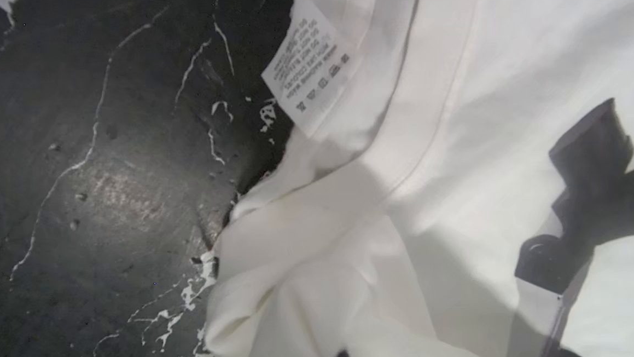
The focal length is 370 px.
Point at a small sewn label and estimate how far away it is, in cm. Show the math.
Position in the image: (307, 74)
Edge pixels: (278, 50), (343, 88)
Apparent size = √((343 - 278)² + (88 - 50)²) = 75 px
Actual size ≈ 2.7 cm
Distance from the camera = focal length × actual size / apparent size = 370 × 2.7 / 75 = 13.3 cm
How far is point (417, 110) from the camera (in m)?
0.144
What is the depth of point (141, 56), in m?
0.127
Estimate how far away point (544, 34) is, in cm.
14.0
